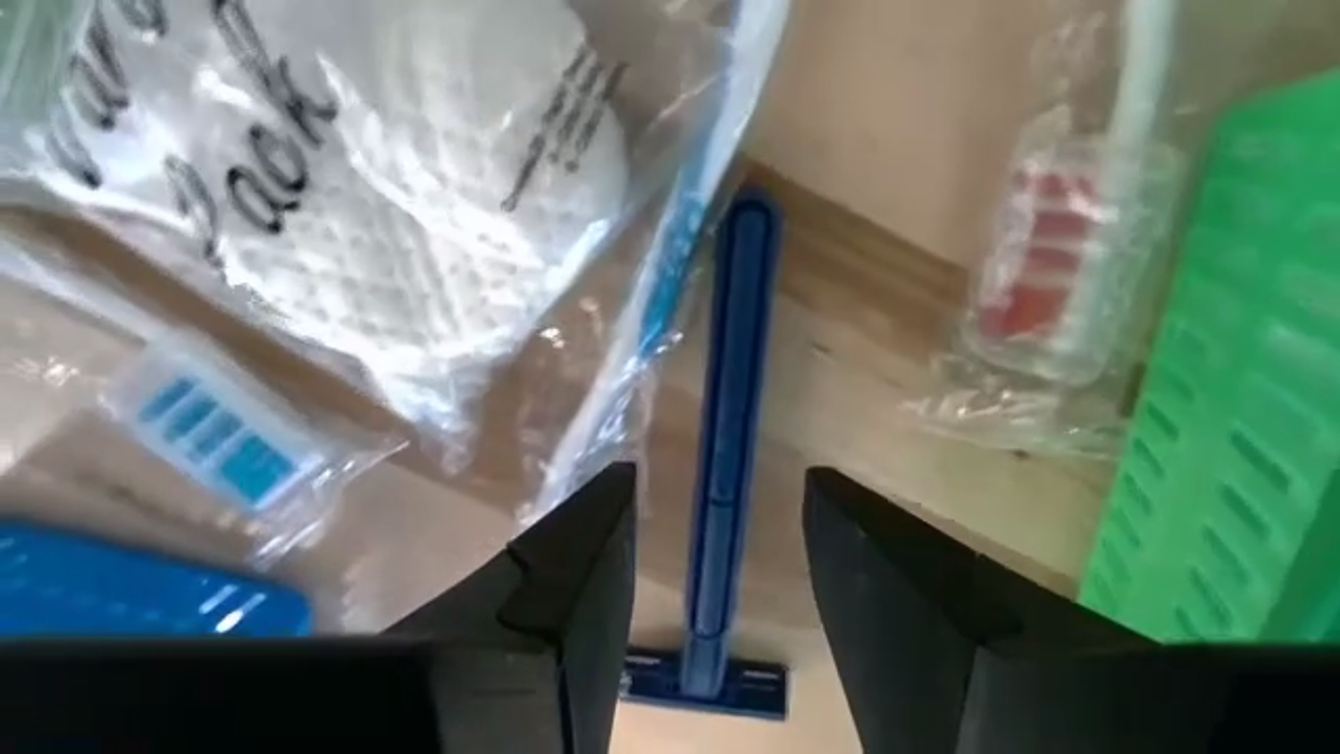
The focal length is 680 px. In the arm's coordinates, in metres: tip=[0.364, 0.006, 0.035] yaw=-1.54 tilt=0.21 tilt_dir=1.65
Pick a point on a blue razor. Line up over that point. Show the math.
Blue razor: pixel (723, 422)
Spot straight below the gripper: (750, 447)
Error right in the picture: about -0.006 m
Error up in the picture: about 0.005 m
Picture right, in the arm's axes = (cos(yaw), sin(yaw)) = (cos(-1.54), sin(-1.54)) = (0.031, -1.000)
Picture up, in the arm's axes = (-sin(yaw), cos(yaw)) = (1.000, 0.031)
Move = error right * picture right + error up * picture up = -0.006 * (0.031, -1.000) + 0.005 * (1.000, 0.031) = (0.005, 0.006) m
Goal = tip + move = (0.364, 0.006) + (0.005, 0.006) = (0.369, 0.012) m
Length of the move = sqrt(0.005^2 + 0.006^2) = 0.008 m
Already lined up (within 0.02 m)? 0.008 < 0.02, so yes
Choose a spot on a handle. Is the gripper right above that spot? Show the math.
Handle: pixel (733, 338)
Spot straight below the gripper: (750, 447)
Error right in the picture: about -0.004 m
Error up in the picture: about 0.021 m
Picture right, in the arm's axes = (cos(yaw), sin(yaw)) = (cos(-1.54), sin(-1.54)) = (0.031, -1.000)
Picture up, in the arm's axes = (-sin(yaw), cos(yaw)) = (1.000, 0.031)
Move = error right * picture right + error up * picture up = -0.004 * (0.031, -1.000) + 0.021 * (1.000, 0.031) = (0.021, 0.005) m
Goal = tip + move = (0.364, 0.006) + (0.021, 0.005) = (0.385, 0.011) m
Length of the move = sqrt(0.021^2 + 0.005^2) = 0.022 m
Lined up (within 0.02 m)? 0.022 >= 0.02, so no
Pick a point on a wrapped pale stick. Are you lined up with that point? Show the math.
Wrapped pale stick: pixel (1037, 296)
Spot straight below the gripper: (750, 447)
Error right in the picture: about 0.047 m
Error up in the picture: about 0.030 m
Picture right, in the arm's axes = (cos(yaw), sin(yaw)) = (cos(-1.54), sin(-1.54)) = (0.031, -1.000)
Picture up, in the arm's axes = (-sin(yaw), cos(yaw)) = (1.000, 0.031)
Move = error right * picture right + error up * picture up = 0.047 * (0.031, -1.000) + 0.030 * (1.000, 0.031) = (0.031, -0.046) m
Goal = tip + move = (0.364, 0.006) + (0.031, -0.046) = (0.395, -0.040) m
Length of the move = sqrt(0.031^2 + (-0.046)^2) = 0.055 m
Lined up (within 0.02 m)? 0.055 >= 0.02, so no
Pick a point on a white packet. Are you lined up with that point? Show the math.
White packet: pixel (421, 191)
Spot straight below the gripper: (750, 447)
Error right in the picture: about -0.044 m
Error up in the picture: about 0.048 m
Picture right, in the arm's axes = (cos(yaw), sin(yaw)) = (cos(-1.54), sin(-1.54)) = (0.031, -1.000)
Picture up, in the arm's axes = (-sin(yaw), cos(yaw)) = (1.000, 0.031)
Move = error right * picture right + error up * picture up = -0.044 * (0.031, -1.000) + 0.048 * (1.000, 0.031) = (0.047, 0.045) m
Goal = tip + move = (0.364, 0.006) + (0.047, 0.045) = (0.411, 0.051) m
Length of the move = sqrt(0.047^2 + 0.045^2) = 0.065 m
Lined up (within 0.02 m)? 0.065 >= 0.02, so no
